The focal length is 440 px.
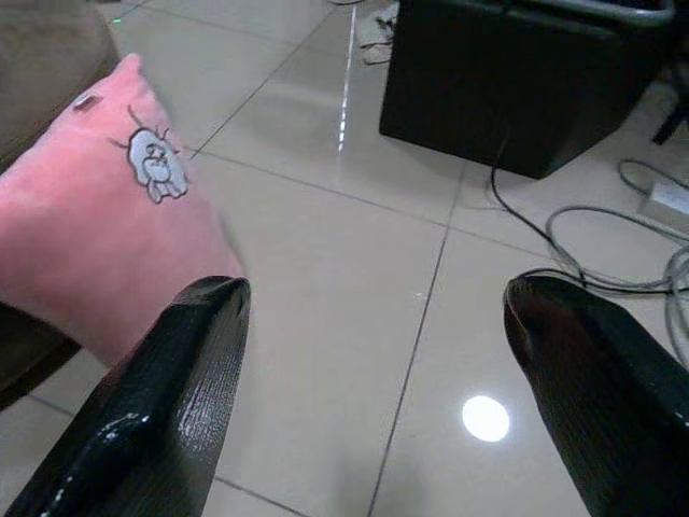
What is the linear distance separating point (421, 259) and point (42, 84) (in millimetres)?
605

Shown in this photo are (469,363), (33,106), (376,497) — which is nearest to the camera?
(33,106)

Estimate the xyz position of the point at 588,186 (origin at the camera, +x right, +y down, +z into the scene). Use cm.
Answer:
(54.7, -14.9, 96.8)

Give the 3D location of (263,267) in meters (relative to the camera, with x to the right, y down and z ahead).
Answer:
(-0.138, 0.024, 0.769)

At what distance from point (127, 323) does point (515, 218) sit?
2.413 ft

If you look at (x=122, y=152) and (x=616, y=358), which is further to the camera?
(x=122, y=152)

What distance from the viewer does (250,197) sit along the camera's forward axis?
0.87 m

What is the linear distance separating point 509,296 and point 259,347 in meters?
0.60

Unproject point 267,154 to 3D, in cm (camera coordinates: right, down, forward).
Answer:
(-16.2, -21.7, 95.6)

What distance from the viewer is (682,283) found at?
813mm

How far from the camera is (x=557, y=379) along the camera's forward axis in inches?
3.19

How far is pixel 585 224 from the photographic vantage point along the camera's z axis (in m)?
0.89

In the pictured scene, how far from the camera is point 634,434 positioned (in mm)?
62

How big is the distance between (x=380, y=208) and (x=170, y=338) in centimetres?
82.3

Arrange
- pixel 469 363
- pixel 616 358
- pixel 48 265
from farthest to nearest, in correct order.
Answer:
1. pixel 469 363
2. pixel 48 265
3. pixel 616 358

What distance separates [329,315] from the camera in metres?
0.72

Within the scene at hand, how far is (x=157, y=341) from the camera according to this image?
0.216ft

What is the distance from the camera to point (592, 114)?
34.66 inches

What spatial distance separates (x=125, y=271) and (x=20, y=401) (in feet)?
1.06

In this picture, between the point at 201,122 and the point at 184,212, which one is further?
the point at 201,122

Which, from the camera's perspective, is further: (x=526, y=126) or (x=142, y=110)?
(x=526, y=126)

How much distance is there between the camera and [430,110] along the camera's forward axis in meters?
0.94

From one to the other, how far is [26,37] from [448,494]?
738 millimetres
